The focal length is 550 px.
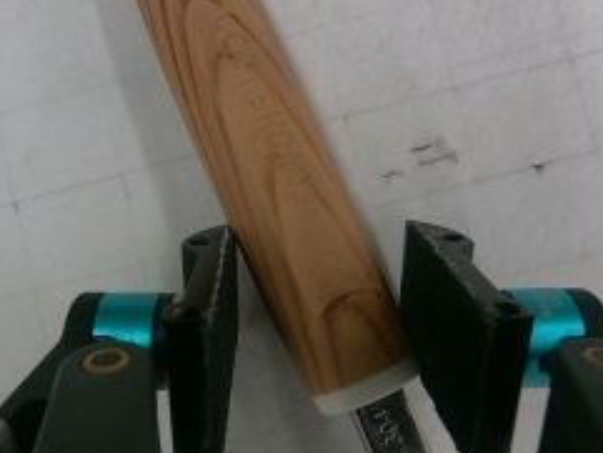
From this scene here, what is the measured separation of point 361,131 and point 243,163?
0.104 ft

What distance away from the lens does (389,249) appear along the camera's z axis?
0.112m

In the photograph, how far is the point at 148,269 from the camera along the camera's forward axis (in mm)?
112

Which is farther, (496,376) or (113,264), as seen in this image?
(113,264)

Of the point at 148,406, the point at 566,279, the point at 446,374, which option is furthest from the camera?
the point at 566,279

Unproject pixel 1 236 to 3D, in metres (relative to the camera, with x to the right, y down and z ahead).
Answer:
(-0.064, 0.002, 0.112)

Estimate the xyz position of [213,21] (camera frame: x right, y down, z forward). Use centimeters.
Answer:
(-1.6, -3.6, 9.6)

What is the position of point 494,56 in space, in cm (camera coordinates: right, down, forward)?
(3.9, -3.5, 11.5)

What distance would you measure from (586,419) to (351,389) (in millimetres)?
40

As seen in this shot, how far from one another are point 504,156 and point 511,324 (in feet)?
0.191

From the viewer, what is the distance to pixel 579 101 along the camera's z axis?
0.115 meters

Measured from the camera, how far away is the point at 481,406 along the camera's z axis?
0.066m

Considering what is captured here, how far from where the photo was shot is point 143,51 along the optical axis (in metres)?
0.115

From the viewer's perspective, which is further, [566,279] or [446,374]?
[566,279]

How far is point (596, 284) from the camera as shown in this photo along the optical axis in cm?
11.2

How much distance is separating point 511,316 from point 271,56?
60 millimetres

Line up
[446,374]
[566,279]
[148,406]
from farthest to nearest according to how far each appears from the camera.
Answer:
[566,279] > [446,374] > [148,406]

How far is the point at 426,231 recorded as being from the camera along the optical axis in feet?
0.291

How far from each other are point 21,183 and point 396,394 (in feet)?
0.287

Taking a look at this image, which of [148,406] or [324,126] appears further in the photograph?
[324,126]

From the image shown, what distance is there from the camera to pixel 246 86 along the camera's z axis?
0.095 m

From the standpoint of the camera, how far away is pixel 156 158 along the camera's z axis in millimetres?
113

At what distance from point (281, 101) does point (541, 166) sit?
56 millimetres
